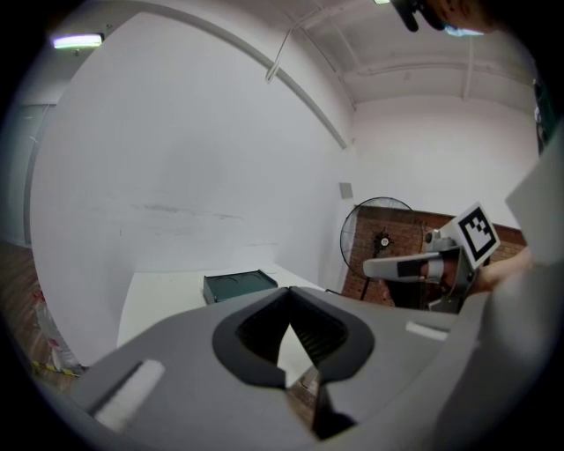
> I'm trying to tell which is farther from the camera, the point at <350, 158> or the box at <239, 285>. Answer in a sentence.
The point at <350, 158> is further away.
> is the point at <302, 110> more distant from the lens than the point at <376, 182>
no
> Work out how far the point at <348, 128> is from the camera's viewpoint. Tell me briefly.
Around 1.487m.
